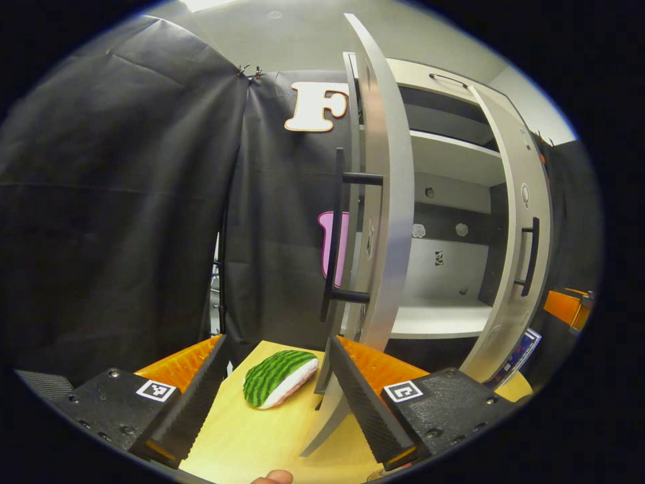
(1) between the spot at <159, 286> and the spot at <189, 308> which is further from camera
Reply in plain English.
Solution: Looking at the spot at <159, 286> and the spot at <189, 308>, the one further back is the spot at <189, 308>.
(2) Tell me how far it is between the spot at <289, 292> and the spot at <159, 286>. Give it in mm. Roughly is fine. Reply in plain English.
Solution: A straight line from the spot at <289, 292> to the spot at <159, 286> would be 439 mm long.
(3) If I'm looking through this camera, how far away is the spot at <119, 342>? Give it in mm. Roughly is fine. Reply in plain English.
Solution: The camera is separated from the spot at <119, 342> by 265 mm.
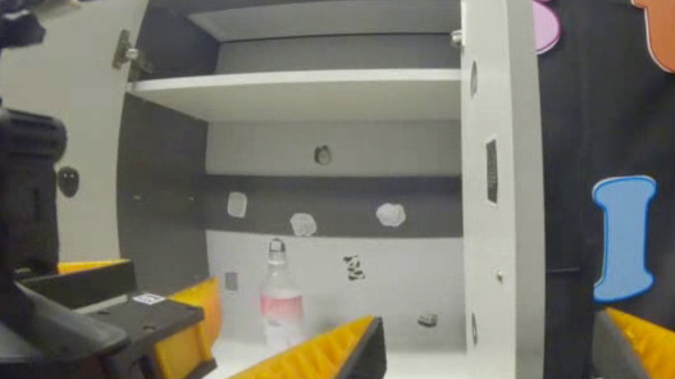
(4) Tell me how far it is between the spot at <214, 110> and the spot at <445, 337>. Give it in mm. Roughly is fine. Reply in plain English.
Solution: A straight line from the spot at <214, 110> to the spot at <445, 337> would be 612 mm long.
(5) If I'm looking through this camera, how far away is the spot at <214, 110>? Give it in mm. Roughly is fine. Reply in plain English.
Solution: The camera is separated from the spot at <214, 110> by 689 mm.
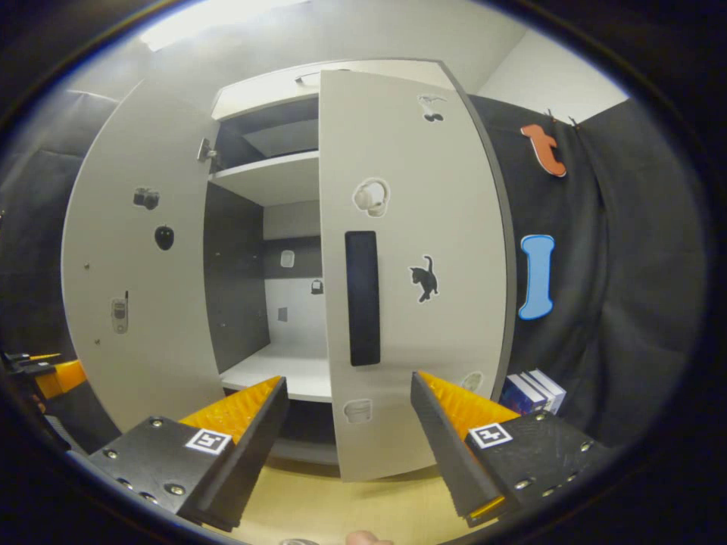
(6) Tell me how far it is between the spot at <301, 254> and the spot at <282, 271>. Give it in mm. Roughly is fine. Reply in plain English.
Solution: A straight line from the spot at <301, 254> to the spot at <282, 271> would be 75 mm long.
(7) If I'm looking through this camera, how far away is the spot at <282, 222>? Give it in mm. Roughly is fine. Reply in plain English.
Solution: The camera is separated from the spot at <282, 222> by 640 mm.
